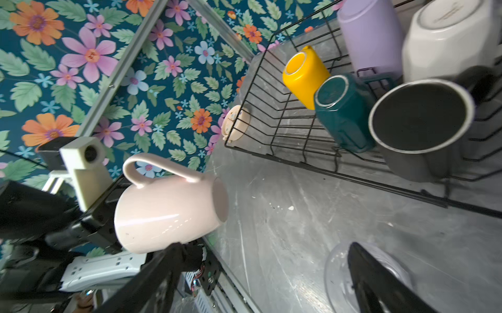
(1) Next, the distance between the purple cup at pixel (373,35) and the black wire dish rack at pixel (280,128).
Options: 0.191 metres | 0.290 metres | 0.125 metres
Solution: 0.290 metres
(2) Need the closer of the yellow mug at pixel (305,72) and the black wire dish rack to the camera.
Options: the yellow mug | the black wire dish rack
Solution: the yellow mug
